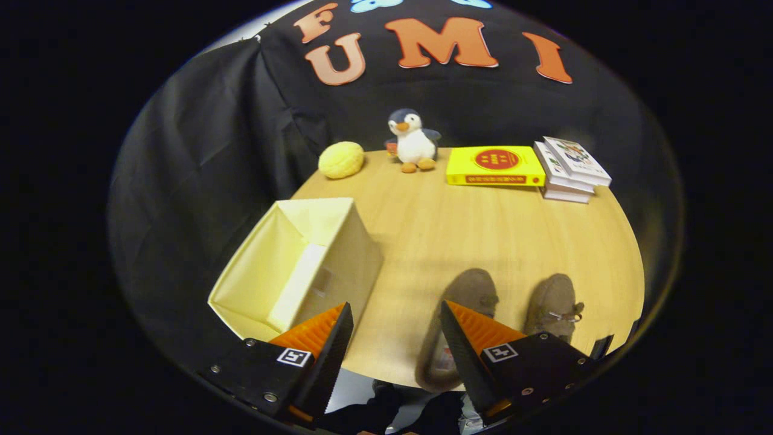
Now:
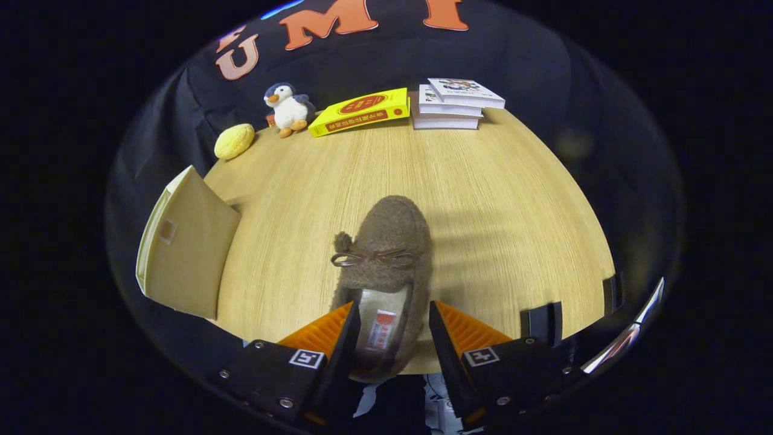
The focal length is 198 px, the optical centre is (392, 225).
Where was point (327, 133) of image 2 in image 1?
[463, 183]
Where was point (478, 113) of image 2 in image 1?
[591, 190]
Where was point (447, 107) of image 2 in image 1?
[572, 181]
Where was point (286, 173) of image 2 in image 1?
[432, 221]
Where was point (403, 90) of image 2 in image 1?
[530, 151]
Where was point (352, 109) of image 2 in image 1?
[489, 163]
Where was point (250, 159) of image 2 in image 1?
[368, 187]
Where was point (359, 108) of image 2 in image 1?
[498, 165]
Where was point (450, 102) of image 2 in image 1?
[575, 177]
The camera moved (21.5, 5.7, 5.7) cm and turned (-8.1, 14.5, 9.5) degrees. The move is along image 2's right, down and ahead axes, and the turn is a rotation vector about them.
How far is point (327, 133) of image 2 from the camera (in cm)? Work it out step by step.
Match in image 1: (463, 183)
Lens distortion: too large to triangulate
Depth by eye ~ 45.6 cm
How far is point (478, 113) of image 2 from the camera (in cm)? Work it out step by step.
Match in image 1: (591, 190)
Lens distortion: too large to triangulate
Depth by eye ~ 36.5 cm
